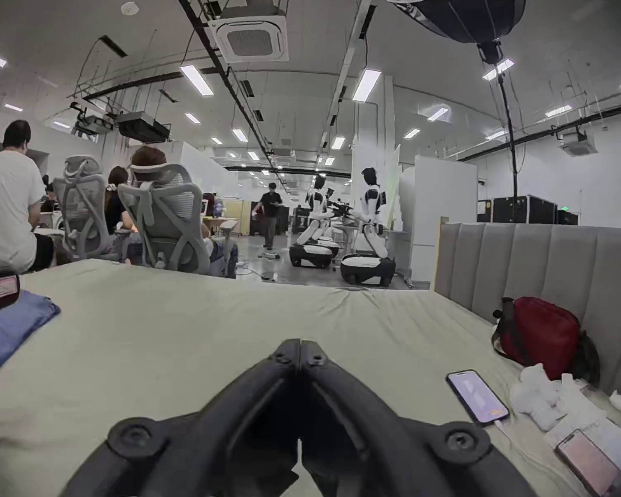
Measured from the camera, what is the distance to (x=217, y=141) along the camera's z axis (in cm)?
693.3

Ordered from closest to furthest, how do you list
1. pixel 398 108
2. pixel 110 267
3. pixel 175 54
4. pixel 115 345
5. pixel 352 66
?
pixel 115 345 → pixel 110 267 → pixel 175 54 → pixel 352 66 → pixel 398 108

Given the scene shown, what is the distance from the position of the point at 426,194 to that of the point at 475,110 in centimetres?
604.0

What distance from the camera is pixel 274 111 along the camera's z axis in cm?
663.0

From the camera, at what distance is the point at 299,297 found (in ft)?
2.945

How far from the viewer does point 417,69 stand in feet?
14.266

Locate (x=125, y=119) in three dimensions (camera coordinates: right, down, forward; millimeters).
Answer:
(-5015, -3467, 4387)

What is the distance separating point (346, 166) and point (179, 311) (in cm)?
737.1

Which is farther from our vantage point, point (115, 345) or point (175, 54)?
point (175, 54)

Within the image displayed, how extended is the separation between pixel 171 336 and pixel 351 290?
761 millimetres

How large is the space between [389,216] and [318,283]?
58.68 inches

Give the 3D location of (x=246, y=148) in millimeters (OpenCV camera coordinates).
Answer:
(-2133, -3369, 7220)

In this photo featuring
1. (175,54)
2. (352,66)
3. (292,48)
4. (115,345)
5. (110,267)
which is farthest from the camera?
(352,66)

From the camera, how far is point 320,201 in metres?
3.712

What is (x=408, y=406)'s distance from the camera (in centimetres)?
33.3

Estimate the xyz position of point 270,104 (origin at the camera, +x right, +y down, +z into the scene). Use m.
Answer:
(-1.247, -4.513, 6.405)

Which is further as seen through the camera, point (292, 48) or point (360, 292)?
point (292, 48)

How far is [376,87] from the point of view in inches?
207.58

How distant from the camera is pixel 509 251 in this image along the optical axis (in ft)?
1.948

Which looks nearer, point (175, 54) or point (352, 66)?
point (175, 54)

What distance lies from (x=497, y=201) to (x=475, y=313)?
3.874 metres

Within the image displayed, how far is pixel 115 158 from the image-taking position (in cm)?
517.9

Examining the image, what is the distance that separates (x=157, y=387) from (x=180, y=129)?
26.544ft
